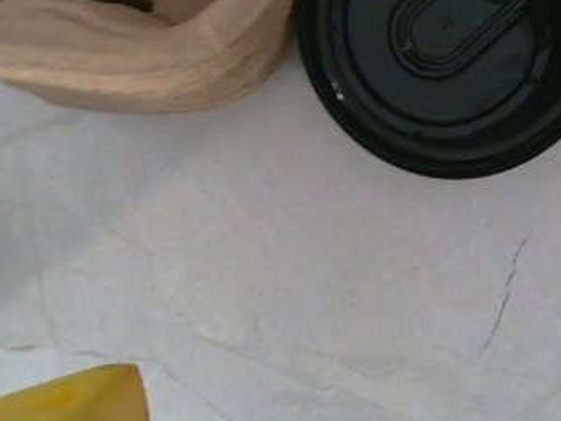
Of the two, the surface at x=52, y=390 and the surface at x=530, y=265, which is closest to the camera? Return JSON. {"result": "surface at x=52, y=390"}
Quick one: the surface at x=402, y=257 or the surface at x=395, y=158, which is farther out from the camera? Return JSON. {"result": "surface at x=402, y=257"}
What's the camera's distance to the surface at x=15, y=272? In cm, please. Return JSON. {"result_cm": 24.4}
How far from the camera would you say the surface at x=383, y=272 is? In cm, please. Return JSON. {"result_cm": 23.0}
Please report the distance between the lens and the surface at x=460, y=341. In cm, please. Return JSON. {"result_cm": 22.7}
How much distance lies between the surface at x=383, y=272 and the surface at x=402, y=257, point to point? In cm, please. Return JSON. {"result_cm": 0.8}
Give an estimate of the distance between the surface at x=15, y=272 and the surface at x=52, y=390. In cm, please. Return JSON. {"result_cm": 17.0}
